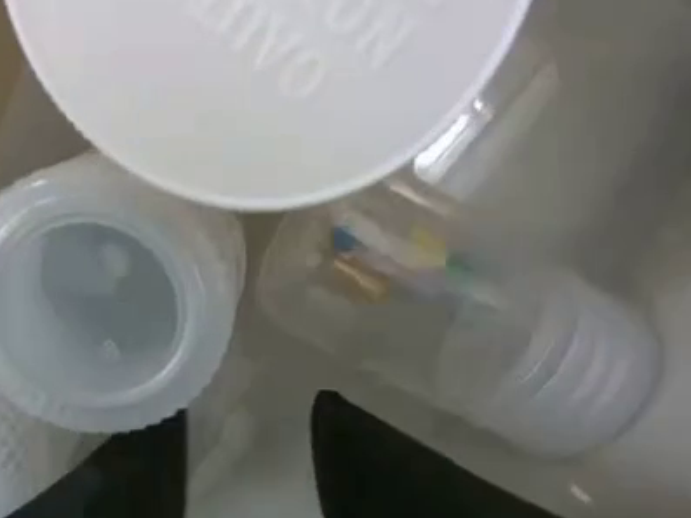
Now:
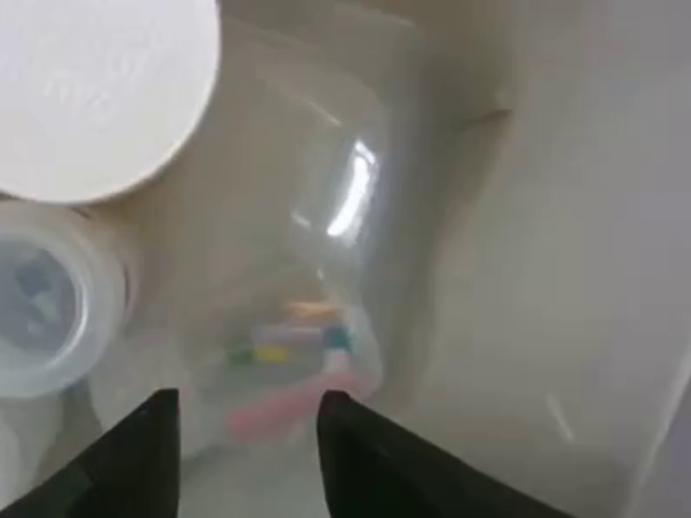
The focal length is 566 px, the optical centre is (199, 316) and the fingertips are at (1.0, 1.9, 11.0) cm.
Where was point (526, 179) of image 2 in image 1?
out of view
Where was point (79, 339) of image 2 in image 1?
[179, 363]
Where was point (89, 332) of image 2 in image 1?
[193, 358]
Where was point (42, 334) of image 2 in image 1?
[115, 349]
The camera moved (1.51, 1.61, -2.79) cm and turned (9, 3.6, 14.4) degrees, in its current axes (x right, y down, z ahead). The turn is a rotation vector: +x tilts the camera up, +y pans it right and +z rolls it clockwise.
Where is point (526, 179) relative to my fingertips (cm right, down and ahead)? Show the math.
In image 1: out of view, so can't triangulate
Depth ≈ 15.5 cm
Right of the camera ≈ 9.1 cm
Down from the camera ≈ -3.8 cm
Offset = (right, down, depth) - fingertips = (9.1, -3.8, 15.5) - (1.0, 1.9, 11.0) = (8.1, -5.7, 4.5) cm
If I closed now, would that point be between the fingertips? no
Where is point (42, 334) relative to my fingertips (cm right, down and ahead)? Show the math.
In image 1: (115, 349)
Lens distortion: small
With the camera's turn undone = (115, 349) rotated by (-9, -3.6, -14.4) degrees = (99, 465)
Shift in y = 465 - 334 = 131 px
Pixels from centre = 465 - 316 = 149 px
Depth = (focal length · move down - pixels from centre · move ahead) / shift = (566 · 1.61 - 149 · (-2.79)) / 131 = (911.26 - (-415.71)) / 131 = 1326.97 / 131 = 10.1 cm
Right of the camera = (x - centre x) · depth / focal length = (42 - 199) · 10.1 / 566 = -2.8 cm
Down from the camera = (y - centre y) · depth / focal length = (334 - 316) · 10.1 / 566 = 0.3 cm
Offset = (right, down, depth) - fingertips = (-2.8, 0.3, 10.1) - (1.0, 1.9, 11.0) = (-3.8, -1.6, -0.9) cm
If I closed now, would that point be between the fingertips? maybe
